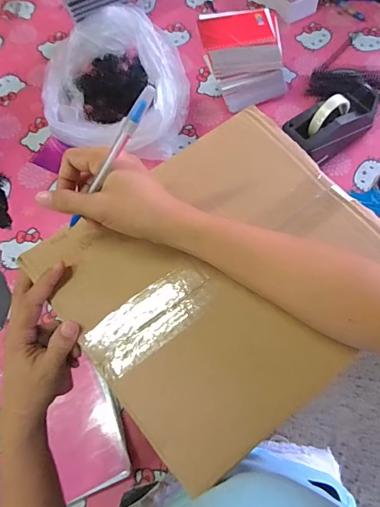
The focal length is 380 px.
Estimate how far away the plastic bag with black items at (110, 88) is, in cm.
76.0
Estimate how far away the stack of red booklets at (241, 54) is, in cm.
75.2
